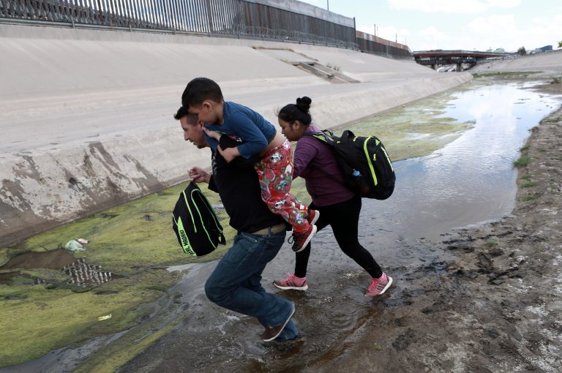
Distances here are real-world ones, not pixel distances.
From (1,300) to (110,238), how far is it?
1425 millimetres

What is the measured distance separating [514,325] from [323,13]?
1850 inches

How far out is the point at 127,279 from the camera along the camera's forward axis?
405 centimetres

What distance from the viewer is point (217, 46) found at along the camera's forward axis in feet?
77.5

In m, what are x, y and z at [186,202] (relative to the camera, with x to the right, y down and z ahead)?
(-0.59, 0.10, 2.67)

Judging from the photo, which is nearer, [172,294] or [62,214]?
[172,294]

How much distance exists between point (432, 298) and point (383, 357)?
34.4 inches

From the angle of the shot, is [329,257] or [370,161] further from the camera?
[329,257]

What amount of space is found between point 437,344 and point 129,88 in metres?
11.8

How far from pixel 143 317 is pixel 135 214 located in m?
2.54

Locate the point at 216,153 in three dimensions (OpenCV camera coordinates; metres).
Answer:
(-0.38, -0.19, 2.52)

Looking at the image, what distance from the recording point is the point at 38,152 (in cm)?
566

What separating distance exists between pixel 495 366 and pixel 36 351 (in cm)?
299

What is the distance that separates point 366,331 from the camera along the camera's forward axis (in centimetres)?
303

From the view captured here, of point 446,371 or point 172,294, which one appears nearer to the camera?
point 446,371

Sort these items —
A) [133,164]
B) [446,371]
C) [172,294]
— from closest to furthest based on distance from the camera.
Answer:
[446,371] → [172,294] → [133,164]

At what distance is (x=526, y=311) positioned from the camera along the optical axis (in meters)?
3.02

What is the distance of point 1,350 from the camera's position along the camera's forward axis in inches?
117

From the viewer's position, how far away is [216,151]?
252 centimetres

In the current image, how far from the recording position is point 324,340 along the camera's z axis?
117 inches

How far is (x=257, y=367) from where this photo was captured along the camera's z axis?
271cm

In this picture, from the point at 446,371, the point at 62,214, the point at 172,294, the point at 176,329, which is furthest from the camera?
the point at 62,214

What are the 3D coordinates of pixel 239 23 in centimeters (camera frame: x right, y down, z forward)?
(-275, -1089, 2867)
